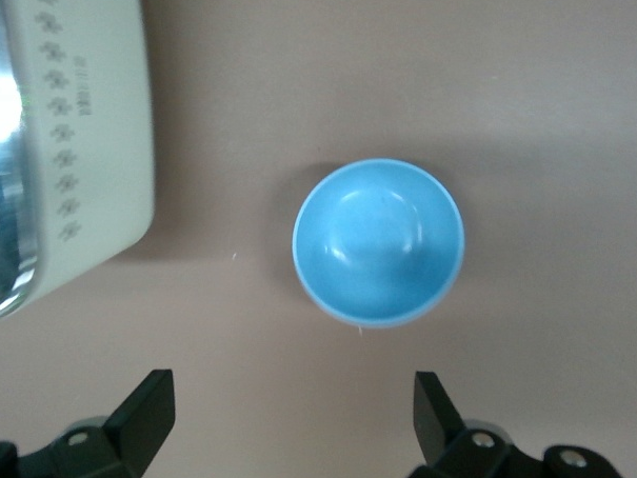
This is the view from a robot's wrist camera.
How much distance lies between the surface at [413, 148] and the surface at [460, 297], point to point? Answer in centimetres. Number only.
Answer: 14.4
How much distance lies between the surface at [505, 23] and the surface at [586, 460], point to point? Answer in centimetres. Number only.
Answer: 33.9
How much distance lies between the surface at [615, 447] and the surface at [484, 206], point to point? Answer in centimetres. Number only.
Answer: 29.6
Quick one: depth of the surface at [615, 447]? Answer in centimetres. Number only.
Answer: 41.6
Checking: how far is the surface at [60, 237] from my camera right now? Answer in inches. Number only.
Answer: 8.7
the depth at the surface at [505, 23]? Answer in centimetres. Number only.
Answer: 32.9
